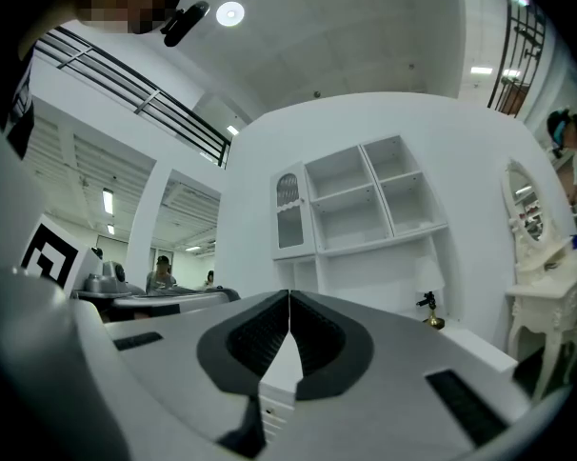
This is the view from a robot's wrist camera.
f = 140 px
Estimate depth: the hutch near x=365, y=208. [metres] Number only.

0.90

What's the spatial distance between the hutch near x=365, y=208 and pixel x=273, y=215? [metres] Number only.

0.62

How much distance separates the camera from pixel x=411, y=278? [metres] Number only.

0.67

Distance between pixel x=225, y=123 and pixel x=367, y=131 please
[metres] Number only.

3.83

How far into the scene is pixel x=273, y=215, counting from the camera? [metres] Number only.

0.97

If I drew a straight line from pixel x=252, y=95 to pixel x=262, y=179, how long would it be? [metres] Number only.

3.32

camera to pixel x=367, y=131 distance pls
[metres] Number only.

1.00

